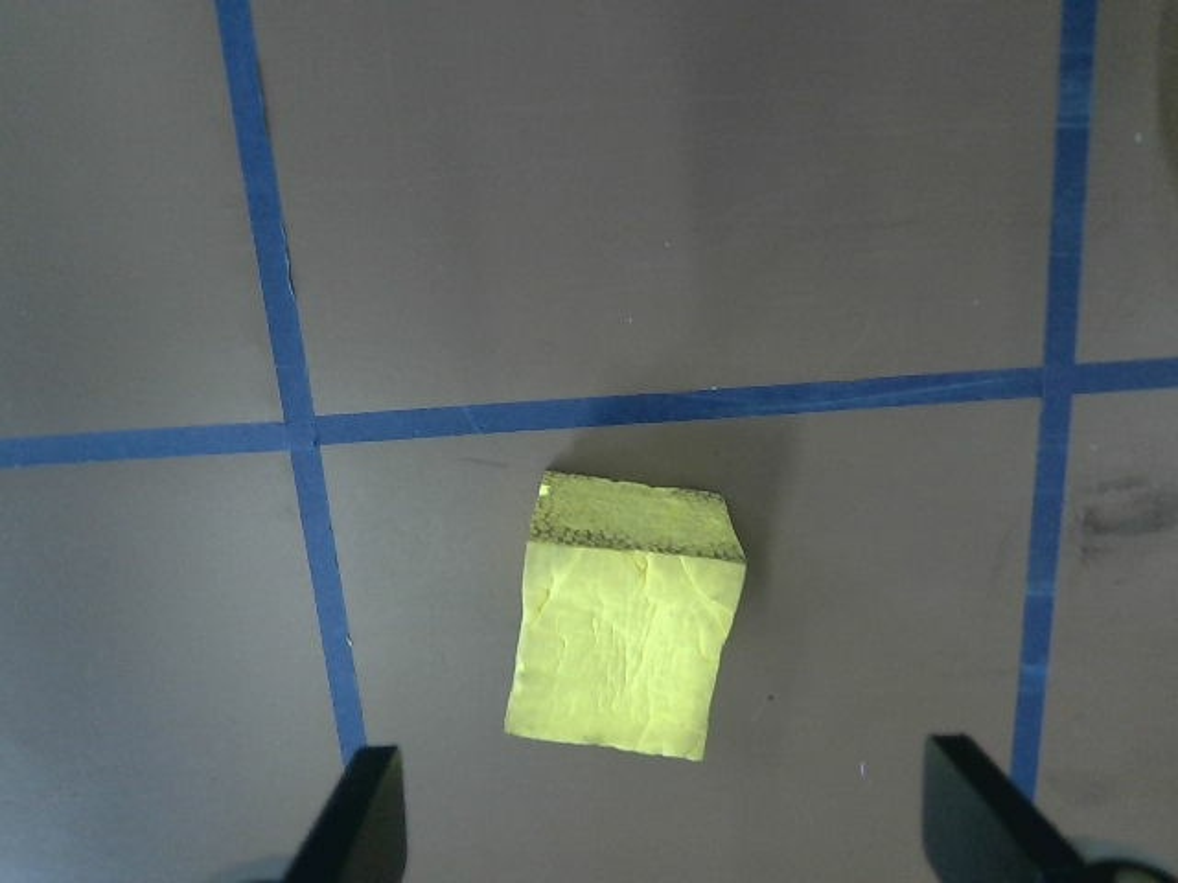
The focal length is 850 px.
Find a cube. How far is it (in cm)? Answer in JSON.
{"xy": [626, 617], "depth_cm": 23.1}
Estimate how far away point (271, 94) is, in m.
0.249
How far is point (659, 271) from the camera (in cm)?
26.2
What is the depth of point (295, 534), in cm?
28.8
